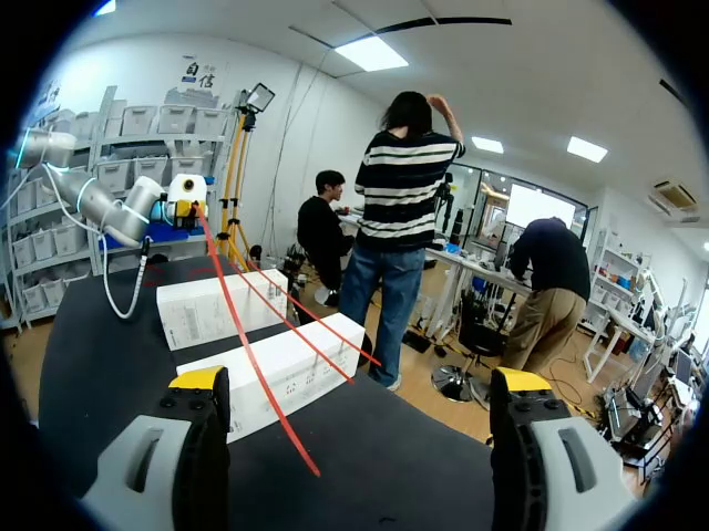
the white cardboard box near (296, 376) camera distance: 0.27 meters
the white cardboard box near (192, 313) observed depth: 0.34 meters
